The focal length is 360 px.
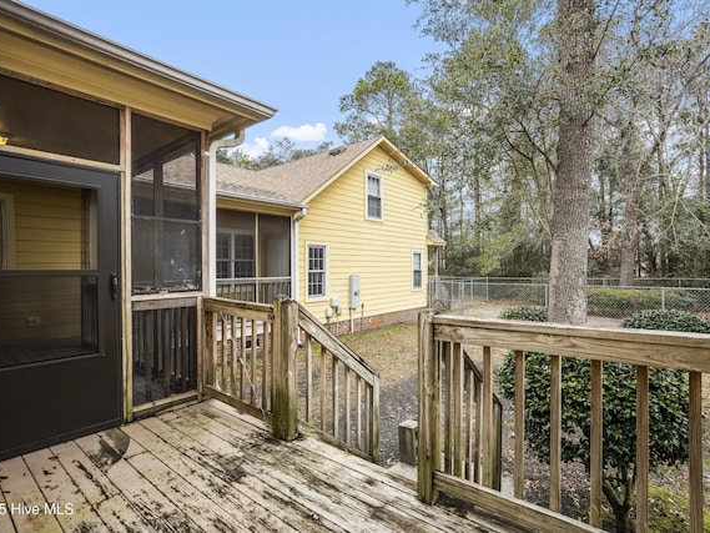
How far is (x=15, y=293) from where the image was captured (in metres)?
2.61

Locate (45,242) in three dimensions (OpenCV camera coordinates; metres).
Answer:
(-2.42, -0.19, 2.89)

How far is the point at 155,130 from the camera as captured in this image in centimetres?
333

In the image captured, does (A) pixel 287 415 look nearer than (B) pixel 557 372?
No

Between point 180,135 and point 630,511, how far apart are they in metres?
5.18

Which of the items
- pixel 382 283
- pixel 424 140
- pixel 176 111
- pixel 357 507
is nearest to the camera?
pixel 357 507

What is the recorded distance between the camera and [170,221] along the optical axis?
3397 mm

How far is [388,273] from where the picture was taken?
432 inches

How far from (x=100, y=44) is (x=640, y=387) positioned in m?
3.66

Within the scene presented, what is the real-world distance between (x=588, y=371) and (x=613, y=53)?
4071 millimetres

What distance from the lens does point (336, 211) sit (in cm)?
927

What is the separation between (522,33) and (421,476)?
5.57 meters

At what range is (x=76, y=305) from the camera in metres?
2.88

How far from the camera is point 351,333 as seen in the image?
31.0 ft

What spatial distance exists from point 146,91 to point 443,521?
3683 millimetres

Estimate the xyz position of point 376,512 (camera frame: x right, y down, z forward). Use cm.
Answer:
(12, 133, 197)

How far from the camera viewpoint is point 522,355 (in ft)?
5.76

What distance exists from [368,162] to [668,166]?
323 inches

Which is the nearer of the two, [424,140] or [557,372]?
[557,372]

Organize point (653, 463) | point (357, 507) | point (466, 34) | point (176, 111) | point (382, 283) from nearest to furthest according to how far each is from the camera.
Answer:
point (357, 507), point (653, 463), point (176, 111), point (466, 34), point (382, 283)

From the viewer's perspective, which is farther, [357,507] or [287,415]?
[287,415]

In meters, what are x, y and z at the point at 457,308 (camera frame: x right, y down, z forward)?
(3.93, 1.62, 13.84)

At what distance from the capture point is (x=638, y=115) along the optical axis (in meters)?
6.24
